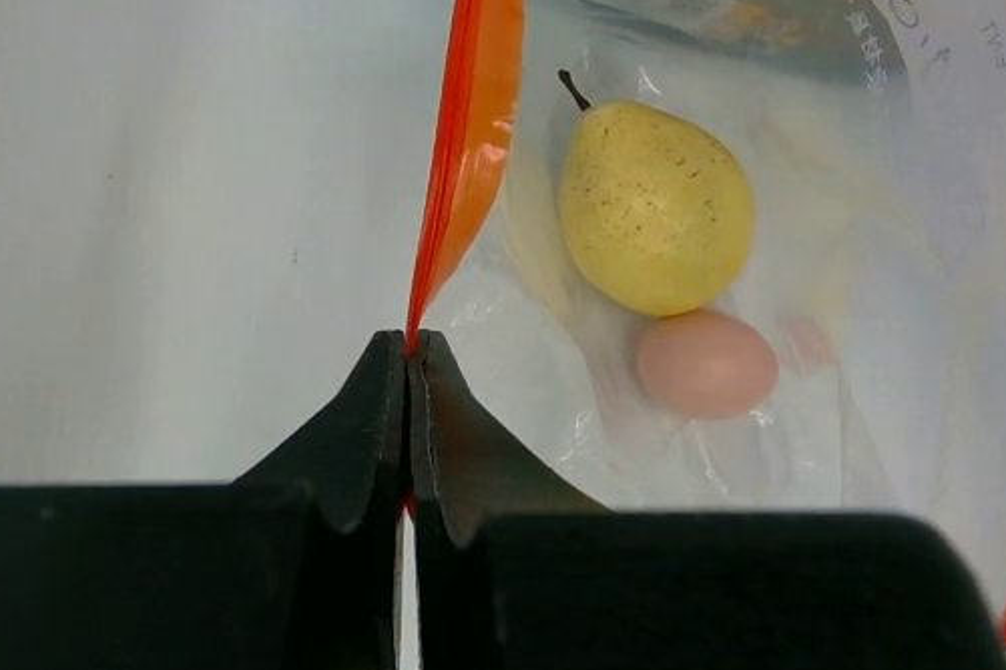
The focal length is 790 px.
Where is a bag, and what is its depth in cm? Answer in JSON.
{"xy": [824, 336], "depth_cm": 36.5}
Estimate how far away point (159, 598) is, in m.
0.03
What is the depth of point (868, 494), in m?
0.35
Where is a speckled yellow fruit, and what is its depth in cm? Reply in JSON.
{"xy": [655, 195], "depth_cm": 29.8}
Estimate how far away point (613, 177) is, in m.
0.30
